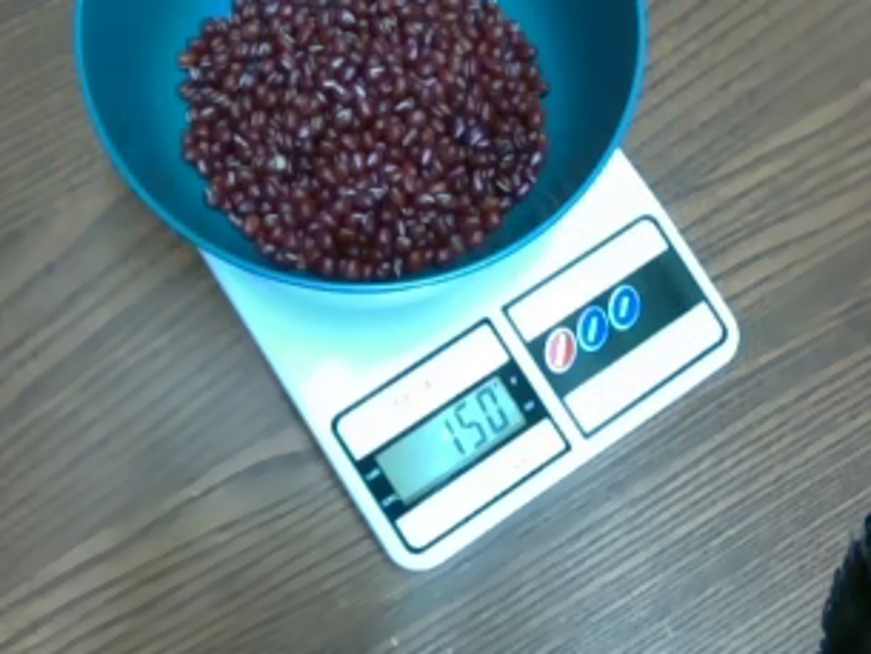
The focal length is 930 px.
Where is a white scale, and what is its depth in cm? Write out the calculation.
Pixel: (469, 381)
Opposite edges: (306, 421), (655, 199)
Size in the image = √((655 - 306)² + (421 - 199)²) = 414 px
Physical size ≈ 15.2 cm
Depth = focal length × physical size / size in the image = 930 × 15.2 / 414 = 34.1 cm
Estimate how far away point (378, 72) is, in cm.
31.8
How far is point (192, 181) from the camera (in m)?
0.309
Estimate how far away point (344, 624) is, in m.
0.326
